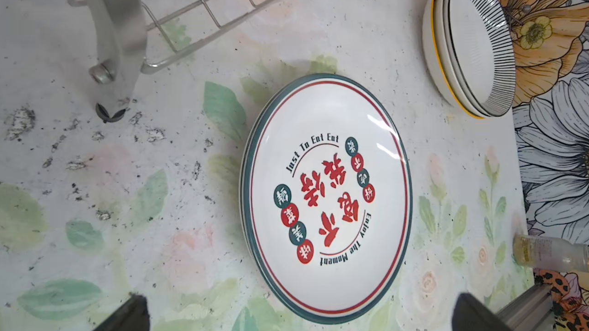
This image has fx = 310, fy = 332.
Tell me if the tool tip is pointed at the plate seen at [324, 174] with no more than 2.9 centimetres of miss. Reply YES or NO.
NO
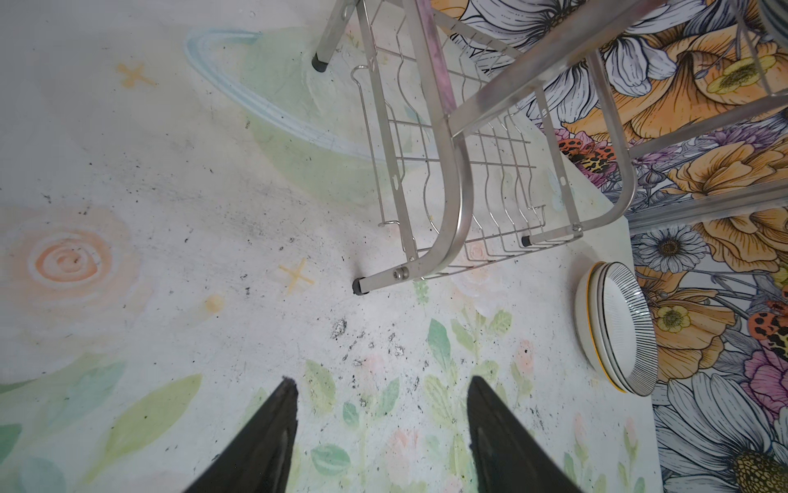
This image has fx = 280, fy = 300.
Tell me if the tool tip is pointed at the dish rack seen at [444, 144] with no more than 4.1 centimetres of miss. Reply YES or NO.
NO
